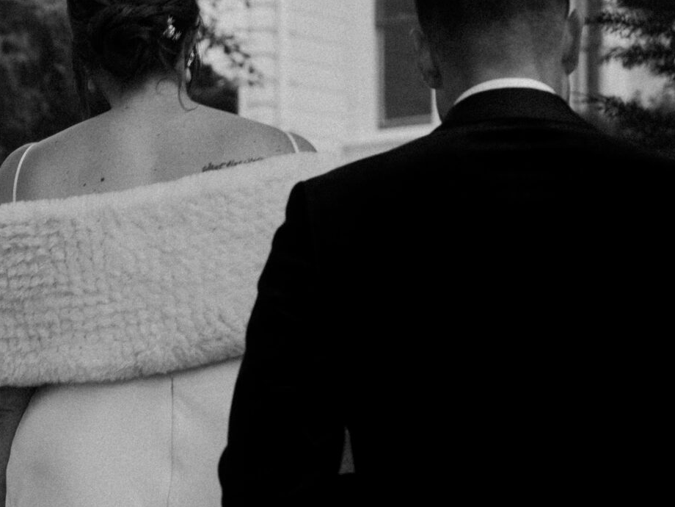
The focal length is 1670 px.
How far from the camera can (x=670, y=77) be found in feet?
18.0

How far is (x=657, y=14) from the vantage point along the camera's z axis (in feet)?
15.5

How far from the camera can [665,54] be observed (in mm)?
4873

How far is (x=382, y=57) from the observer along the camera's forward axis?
16658 mm

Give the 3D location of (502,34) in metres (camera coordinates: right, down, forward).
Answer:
(0.21, -0.28, 2.16)

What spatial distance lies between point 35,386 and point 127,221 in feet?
1.11

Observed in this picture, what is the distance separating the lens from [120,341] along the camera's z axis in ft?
9.03

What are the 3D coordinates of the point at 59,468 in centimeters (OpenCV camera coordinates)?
(-46, 36, 275)

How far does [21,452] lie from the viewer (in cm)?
283

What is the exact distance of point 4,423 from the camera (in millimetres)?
2900

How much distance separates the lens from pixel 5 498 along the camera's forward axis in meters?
2.91

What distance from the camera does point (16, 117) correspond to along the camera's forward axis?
788cm

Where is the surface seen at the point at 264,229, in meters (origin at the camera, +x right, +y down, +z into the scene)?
(-0.12, -0.04, 2.77)
